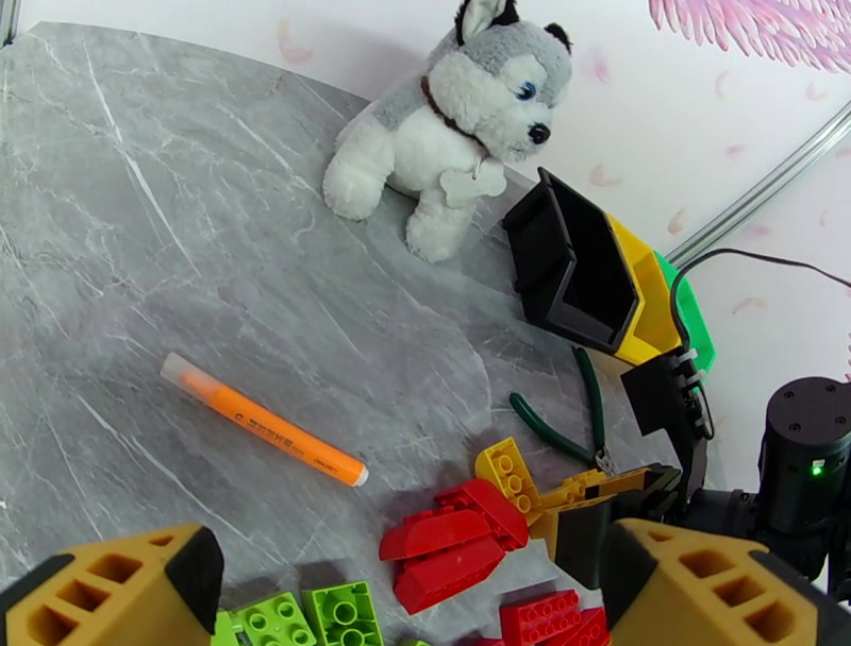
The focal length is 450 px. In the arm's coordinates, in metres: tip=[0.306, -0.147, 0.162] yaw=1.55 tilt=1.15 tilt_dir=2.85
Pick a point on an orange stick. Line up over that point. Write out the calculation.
Orange stick: at (261, 422)
Where the gripper would land: (259, 567)
Error right in the image ≈ -0.011 m
Error up in the image ≈ 0.079 m
Image right, in the arm's axes = (cos(yaw), sin(yaw)) = (cos(1.55), sin(1.55)) = (0.021, 1.000)
Image up, in the arm's axes = (-sin(yaw), cos(yaw)) = (-1.000, 0.021)
Move = error right × image right + error up × image up = -0.011 × (0.021, 1.000) + 0.079 × (-1.000, 0.021) = (-0.079, -0.009) m
Target = tip + move = (0.306, -0.147) + (-0.079, -0.009) = (0.227, -0.156) m
Length of the move = √((-0.079)² + (-0.009)²) = 0.080 m
Already lined up (within 0.02 m)? 0.080 ≥ 0.02, so no
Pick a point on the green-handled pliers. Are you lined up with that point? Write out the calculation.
Green-handled pliers: at (598, 458)
Where the gripper would land: (259, 567)
Error right in the image ≈ 0.291 m
Error up in the image ≈ 0.106 m
Image right, in the arm's axes = (cos(yaw), sin(yaw)) = (cos(1.55), sin(1.55)) = (0.021, 1.000)
Image up, in the arm's axes = (-sin(yaw), cos(yaw)) = (-1.000, 0.021)
Move = error right × image right + error up × image up = 0.291 × (0.021, 1.000) + 0.106 × (-1.000, 0.021) = (-0.100, 0.293) m
Target = tip + move = (0.306, -0.147) + (-0.100, 0.293) = (0.206, 0.146) m
Length of the move = √((-0.100)² + 0.293²) = 0.310 m
Lined up (within 0.02 m)? 0.310 ≥ 0.02, so no
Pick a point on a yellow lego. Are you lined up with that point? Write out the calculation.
Yellow lego: at (500, 465)
Where the gripper would land: (259, 567)
Error right in the image ≈ 0.151 m
Error up in the image ≈ 0.079 m
Image right, in the arm's axes = (cos(yaw), sin(yaw)) = (cos(1.55), sin(1.55)) = (0.021, 1.000)
Image up, in the arm's axes = (-sin(yaw), cos(yaw)) = (-1.000, 0.021)
Move = error right × image right + error up × image up = 0.151 × (0.021, 1.000) + 0.079 × (-1.000, 0.021) = (-0.076, 0.153) m
Target = tip + move = (0.306, -0.147) + (-0.076, 0.153) = (0.230, 0.006) m
Length of the move = √((-0.076)² + 0.153²) = 0.171 m
Lined up (within 0.02 m)? 0.171 ≥ 0.02, so no
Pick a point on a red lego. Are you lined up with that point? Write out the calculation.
Red lego: at (530, 622)
Where the gripper would land: (259, 567)
Error right in the image ≈ 0.177 m
Error up in the image ≈ -0.034 m
Image right, in the arm's axes = (cos(yaw), sin(yaw)) = (cos(1.55), sin(1.55)) = (0.021, 1.000)
Image up, in the arm's axes = (-sin(yaw), cos(yaw)) = (-1.000, 0.021)
Move = error right × image right + error up × image up = 0.177 × (0.021, 1.000) + (-0.034) × (-1.000, 0.021) = (0.038, 0.176) m
Target = tip + move = (0.306, -0.147) + (0.038, 0.176) = (0.344, 0.029) m
Length of the move = √(0.038² + 0.176²) = 0.180 m
Lined up (within 0.02 m)? 0.180 ≥ 0.02, so no
